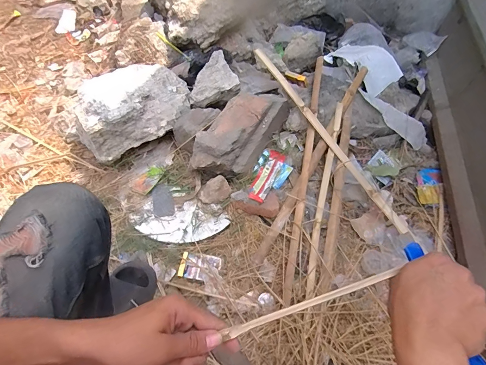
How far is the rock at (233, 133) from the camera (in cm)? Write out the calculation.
Opposite edges: (266, 94), (208, 174)
Physical size ≈ 30.7 cm
Apparent size = √((266 − 208)² + (174 − 94)²) = 99 px
Focal length ≈ 310 px
Distance = focal length × physical size ÷ apparent size = 310 × 30.7 ÷ 99 = 96.1 cm
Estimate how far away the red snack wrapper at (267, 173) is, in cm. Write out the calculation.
Opposite edges: (278, 151), (253, 200)
Physical size ≈ 17.1 cm
Apparent size = √((278 − 253)² + (200 − 151)²) = 55 px
Distance = focal length × physical size ÷ apparent size = 310 × 17.1 ÷ 55 = 96.4 cm
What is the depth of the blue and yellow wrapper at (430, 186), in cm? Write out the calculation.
Opposite edges: (428, 168), (428, 205)
Physical size ≈ 12.0 cm
Apparent size = 205 − 168 = 37 px
Distance = focal length × physical size ÷ apparent size = 310 × 12.0 ÷ 37 = 100.5 cm
